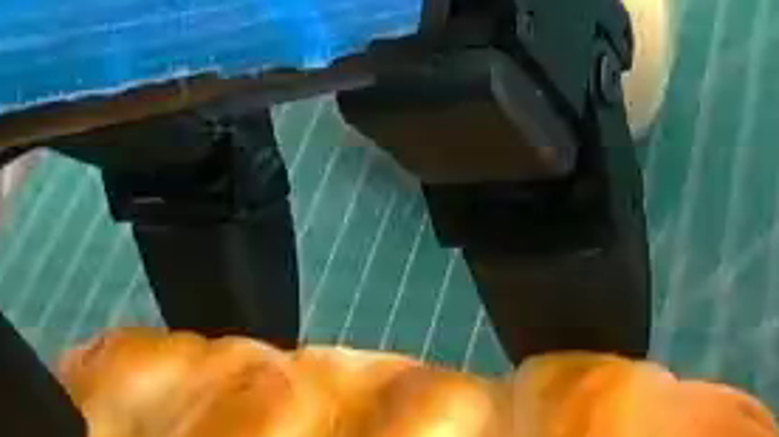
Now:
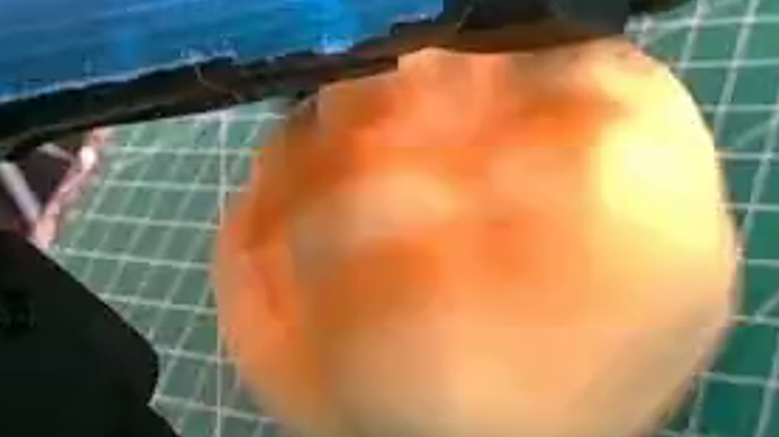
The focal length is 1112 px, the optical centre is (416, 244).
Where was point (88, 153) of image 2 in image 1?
hidden
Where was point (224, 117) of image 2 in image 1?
out of view
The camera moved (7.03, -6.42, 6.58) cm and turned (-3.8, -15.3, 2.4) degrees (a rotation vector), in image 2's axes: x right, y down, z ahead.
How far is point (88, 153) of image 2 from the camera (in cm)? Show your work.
In image 1: hidden, so can't triangulate
Depth ≈ 27.1 cm
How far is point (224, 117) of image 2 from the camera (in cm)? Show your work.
In image 1: out of view, so can't triangulate
Depth ≈ 25.1 cm
